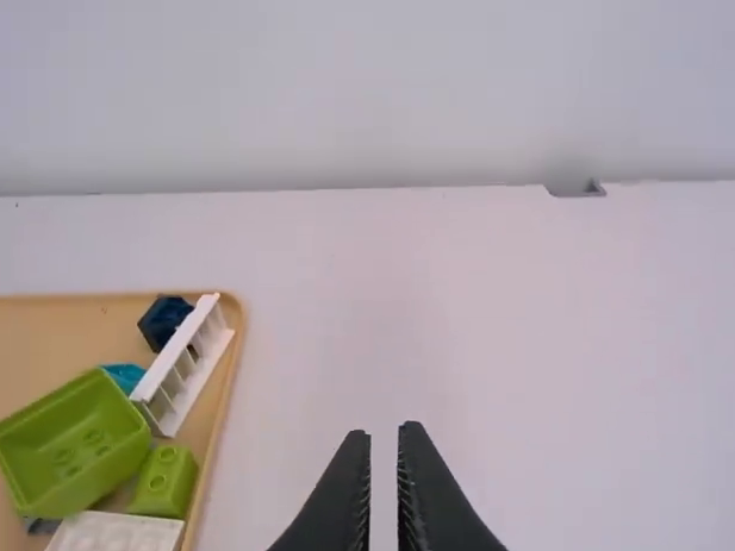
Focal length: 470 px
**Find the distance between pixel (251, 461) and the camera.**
Roughly 11.4 in from the viewpoint.

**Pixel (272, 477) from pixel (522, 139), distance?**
About 17.8 in.

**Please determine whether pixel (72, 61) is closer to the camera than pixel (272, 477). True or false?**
False.

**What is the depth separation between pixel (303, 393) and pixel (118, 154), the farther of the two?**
8.5 in.

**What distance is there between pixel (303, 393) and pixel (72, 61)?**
About 16.6 in.

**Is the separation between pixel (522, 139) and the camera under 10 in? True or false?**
False.

